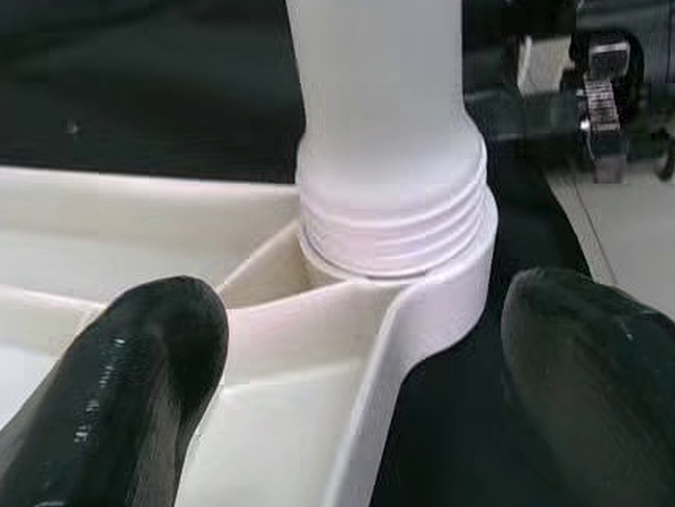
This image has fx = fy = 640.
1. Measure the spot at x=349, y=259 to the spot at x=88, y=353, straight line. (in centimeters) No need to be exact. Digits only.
12
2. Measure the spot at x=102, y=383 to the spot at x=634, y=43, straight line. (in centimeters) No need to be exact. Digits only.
21
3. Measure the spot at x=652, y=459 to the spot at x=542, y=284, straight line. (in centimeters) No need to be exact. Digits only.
3
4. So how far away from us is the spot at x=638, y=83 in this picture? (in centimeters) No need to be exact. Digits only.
21
